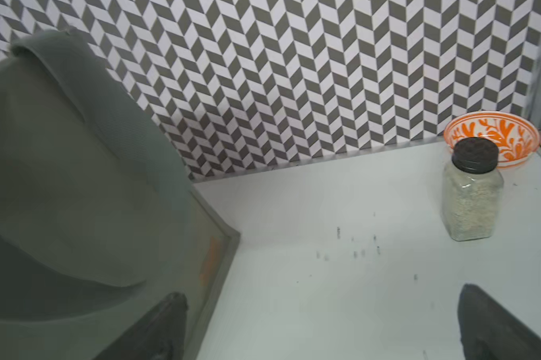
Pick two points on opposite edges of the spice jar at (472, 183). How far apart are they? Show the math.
True size ≈ 12.1 cm
Endpoints: (470, 239), (475, 137)
Apparent size = √((475 − 470)² + (239 − 137)²) = 102 px
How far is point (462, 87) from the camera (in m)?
0.459
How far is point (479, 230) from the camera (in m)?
0.320
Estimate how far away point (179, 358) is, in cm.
9.4
